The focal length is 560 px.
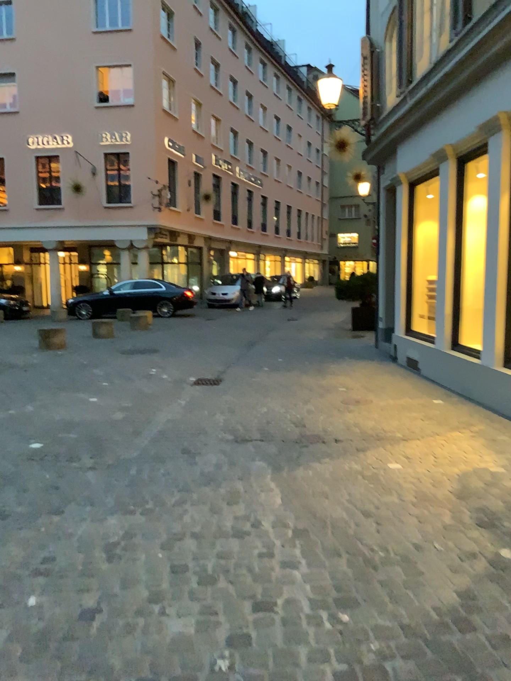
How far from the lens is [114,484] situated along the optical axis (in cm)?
362

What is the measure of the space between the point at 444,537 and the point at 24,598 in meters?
1.91

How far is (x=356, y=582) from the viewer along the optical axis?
2.35 metres

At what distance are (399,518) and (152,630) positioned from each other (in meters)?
1.44

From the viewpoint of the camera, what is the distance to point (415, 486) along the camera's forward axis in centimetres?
340

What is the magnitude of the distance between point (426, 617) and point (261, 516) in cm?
111

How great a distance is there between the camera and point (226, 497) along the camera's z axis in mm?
3324

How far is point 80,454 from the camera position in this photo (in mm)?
4238

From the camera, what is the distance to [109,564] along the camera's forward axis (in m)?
2.57

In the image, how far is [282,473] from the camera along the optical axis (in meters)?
3.70

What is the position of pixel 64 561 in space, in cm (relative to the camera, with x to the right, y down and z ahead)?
(-88, 105, 261)

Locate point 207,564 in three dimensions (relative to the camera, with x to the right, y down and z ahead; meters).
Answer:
(-0.21, 1.04, 2.54)

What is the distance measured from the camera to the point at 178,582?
94.3 inches

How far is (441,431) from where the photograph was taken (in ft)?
15.1

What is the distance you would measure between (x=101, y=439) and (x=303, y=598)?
281cm

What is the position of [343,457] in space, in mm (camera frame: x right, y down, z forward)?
(630, 882, 3996)
